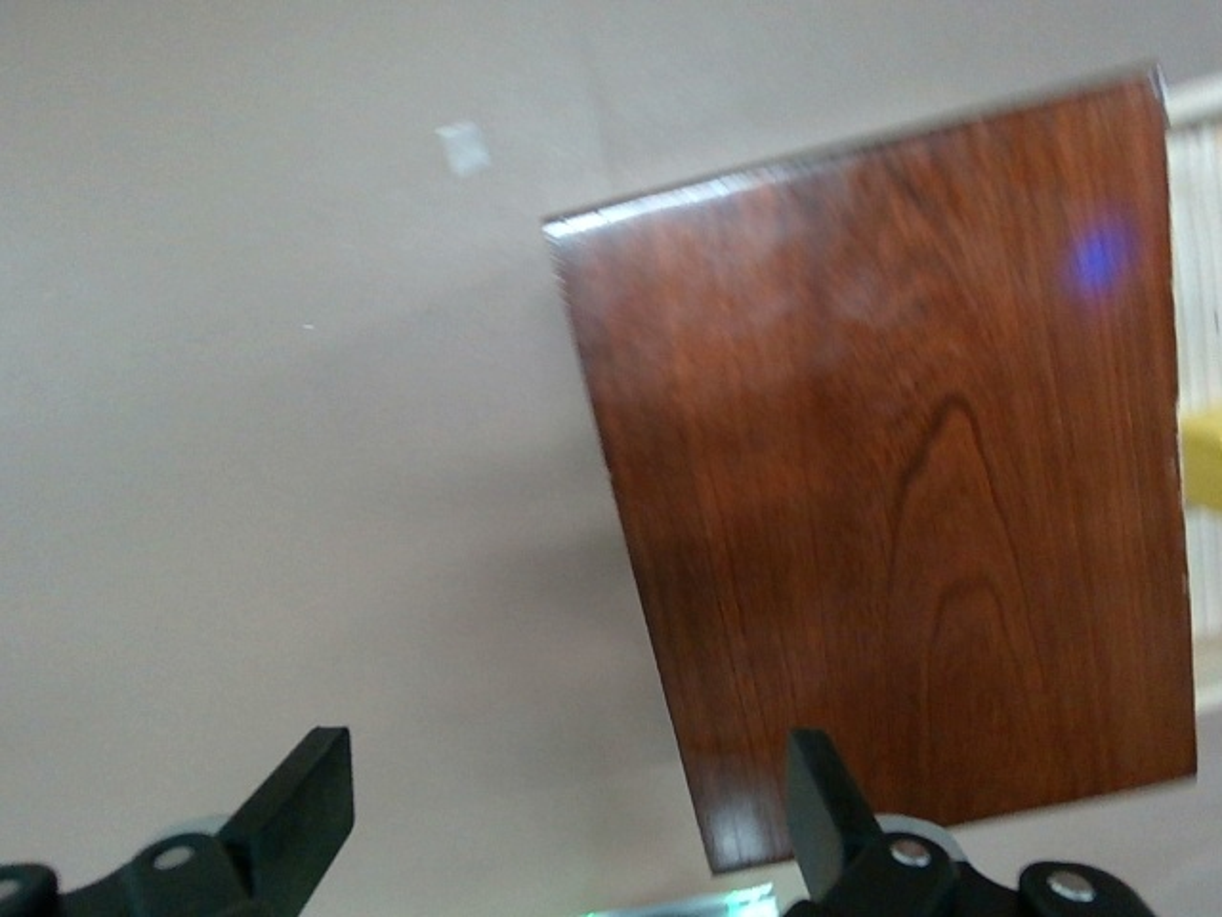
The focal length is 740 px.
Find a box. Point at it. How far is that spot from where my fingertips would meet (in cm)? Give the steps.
Where the fingertips would meet: at (570, 746), depth ~ 16.4 cm
Box: at (898, 461), depth ~ 33.3 cm
Forward = object depth - fingertip depth = 33.3 - 16.4 = 16.9 cm
Right of the fingertips ~ 13.7 cm
Down from the fingertips ~ -6.5 cm
Straight-line distance = sqrt(forward**2 + right**2 + down**2) = sqrt(16.9**2 + 13.7**2 + (-6.5)**2) = 22.7 cm
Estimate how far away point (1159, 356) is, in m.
0.320
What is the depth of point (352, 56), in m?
0.478
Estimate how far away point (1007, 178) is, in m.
0.302
